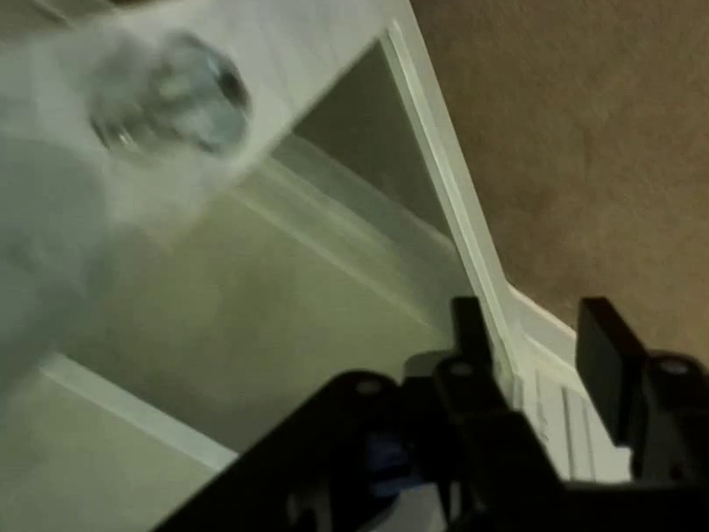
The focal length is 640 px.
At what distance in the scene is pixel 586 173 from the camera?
0.694 metres

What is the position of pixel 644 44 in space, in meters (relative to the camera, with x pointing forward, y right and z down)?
(0.614, 0.290, -0.222)

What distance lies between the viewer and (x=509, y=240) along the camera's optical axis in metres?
0.757

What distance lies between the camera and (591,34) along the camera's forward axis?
0.621 metres

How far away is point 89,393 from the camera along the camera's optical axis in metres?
0.442

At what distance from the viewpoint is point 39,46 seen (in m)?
0.167

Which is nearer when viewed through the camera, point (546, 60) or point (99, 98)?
point (99, 98)

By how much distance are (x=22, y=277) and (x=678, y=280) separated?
744mm

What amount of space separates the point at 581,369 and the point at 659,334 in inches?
27.75

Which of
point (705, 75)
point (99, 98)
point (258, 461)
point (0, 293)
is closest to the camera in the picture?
point (258, 461)

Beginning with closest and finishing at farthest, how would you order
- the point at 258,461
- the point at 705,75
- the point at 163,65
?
the point at 258,461, the point at 163,65, the point at 705,75

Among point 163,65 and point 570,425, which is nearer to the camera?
point 163,65

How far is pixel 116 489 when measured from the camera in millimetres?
476

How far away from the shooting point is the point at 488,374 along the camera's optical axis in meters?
0.126

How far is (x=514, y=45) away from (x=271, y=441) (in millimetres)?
618

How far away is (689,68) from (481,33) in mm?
213

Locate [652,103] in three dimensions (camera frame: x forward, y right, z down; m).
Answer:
(0.641, 0.311, -0.170)

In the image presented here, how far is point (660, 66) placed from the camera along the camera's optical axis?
24.44 inches

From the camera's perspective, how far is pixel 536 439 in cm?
9.6

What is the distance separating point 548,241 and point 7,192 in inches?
26.29

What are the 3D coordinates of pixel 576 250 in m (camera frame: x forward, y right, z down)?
(0.745, 0.265, -0.019)

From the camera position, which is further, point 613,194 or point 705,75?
point 613,194

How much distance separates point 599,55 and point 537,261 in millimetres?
250
